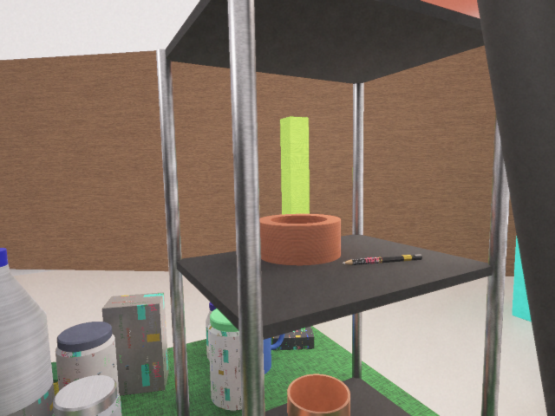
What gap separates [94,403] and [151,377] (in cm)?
27.6

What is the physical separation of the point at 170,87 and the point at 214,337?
1.240ft

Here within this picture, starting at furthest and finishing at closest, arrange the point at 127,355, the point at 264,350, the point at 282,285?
the point at 264,350 > the point at 127,355 > the point at 282,285

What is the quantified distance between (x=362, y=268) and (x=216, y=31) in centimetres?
29.6

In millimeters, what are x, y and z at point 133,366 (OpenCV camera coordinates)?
(-249, 275, 616)

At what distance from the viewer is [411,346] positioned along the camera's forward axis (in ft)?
7.71

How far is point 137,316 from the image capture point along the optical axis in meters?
0.61

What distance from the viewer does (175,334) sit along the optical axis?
1.537ft

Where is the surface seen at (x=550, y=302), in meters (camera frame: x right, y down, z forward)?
(0.145, 0.050, 0.189)

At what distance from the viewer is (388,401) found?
573 millimetres

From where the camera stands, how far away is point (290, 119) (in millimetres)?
2251

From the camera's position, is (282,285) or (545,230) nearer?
(545,230)

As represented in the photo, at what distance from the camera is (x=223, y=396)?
56.8 centimetres

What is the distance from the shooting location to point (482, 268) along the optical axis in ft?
1.31

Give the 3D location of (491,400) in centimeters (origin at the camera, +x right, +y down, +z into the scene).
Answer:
(25.4, 22.9, 42.2)

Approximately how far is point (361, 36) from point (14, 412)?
20.27 inches

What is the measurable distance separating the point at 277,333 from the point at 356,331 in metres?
0.40

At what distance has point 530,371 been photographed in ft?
6.70

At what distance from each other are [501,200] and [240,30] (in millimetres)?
336

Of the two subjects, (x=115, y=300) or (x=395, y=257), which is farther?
(x=115, y=300)

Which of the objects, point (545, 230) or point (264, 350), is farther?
point (264, 350)

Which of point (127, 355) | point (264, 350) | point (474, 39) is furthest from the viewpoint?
point (264, 350)

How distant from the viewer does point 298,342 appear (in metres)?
0.76
